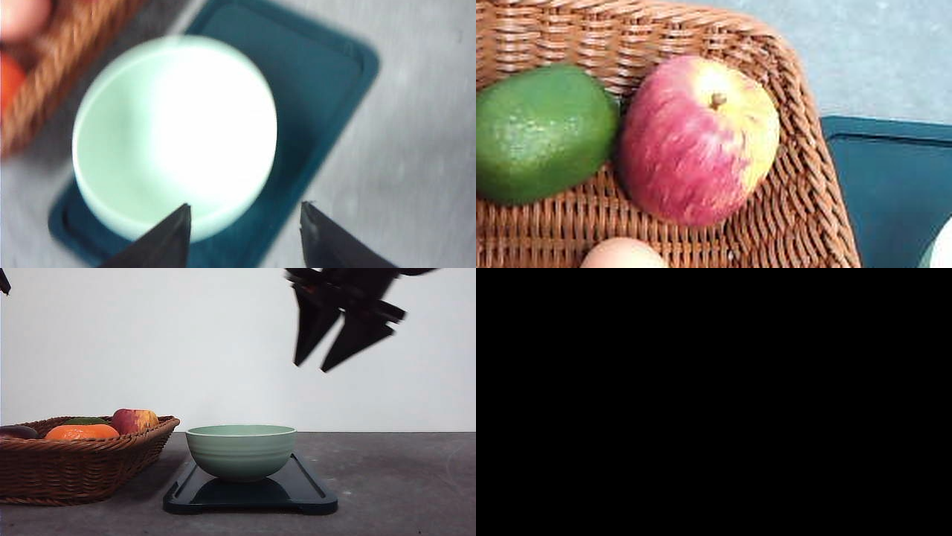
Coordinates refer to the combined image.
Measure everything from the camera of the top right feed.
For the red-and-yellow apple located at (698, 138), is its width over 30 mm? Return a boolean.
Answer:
True
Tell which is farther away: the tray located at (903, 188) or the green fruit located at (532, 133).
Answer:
tray
